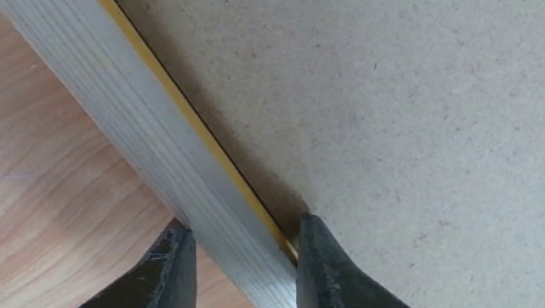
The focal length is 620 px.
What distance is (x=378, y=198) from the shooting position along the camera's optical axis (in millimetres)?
161

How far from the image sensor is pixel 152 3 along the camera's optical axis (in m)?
0.122

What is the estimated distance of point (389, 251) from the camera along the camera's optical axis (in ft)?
0.567

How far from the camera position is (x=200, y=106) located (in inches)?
5.40

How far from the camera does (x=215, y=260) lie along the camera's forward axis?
15.2cm

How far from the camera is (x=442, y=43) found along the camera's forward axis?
0.139m

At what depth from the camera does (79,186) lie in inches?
5.67

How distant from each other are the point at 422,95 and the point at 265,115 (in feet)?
0.123

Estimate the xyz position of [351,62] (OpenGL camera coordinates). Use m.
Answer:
(0.017, 0.020, -0.137)

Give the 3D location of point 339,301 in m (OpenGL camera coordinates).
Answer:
(0.010, -0.022, -0.093)

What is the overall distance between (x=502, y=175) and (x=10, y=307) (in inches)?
5.28

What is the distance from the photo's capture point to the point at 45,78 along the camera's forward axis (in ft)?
0.418

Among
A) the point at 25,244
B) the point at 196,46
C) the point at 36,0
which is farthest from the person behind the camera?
the point at 25,244

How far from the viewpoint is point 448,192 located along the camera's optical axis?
0.165 m

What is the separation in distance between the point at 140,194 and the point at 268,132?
0.034 metres

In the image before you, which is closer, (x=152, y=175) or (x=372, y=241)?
(x=152, y=175)

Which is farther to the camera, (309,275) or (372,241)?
(372,241)

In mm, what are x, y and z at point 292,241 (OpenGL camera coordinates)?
(5, -23, -164)

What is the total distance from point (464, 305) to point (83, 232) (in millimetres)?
116

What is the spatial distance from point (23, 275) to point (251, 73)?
0.079 meters

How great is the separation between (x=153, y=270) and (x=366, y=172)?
69 mm

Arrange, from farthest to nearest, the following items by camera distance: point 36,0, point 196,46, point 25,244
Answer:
point 25,244 > point 196,46 > point 36,0

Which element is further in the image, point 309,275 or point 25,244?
point 25,244
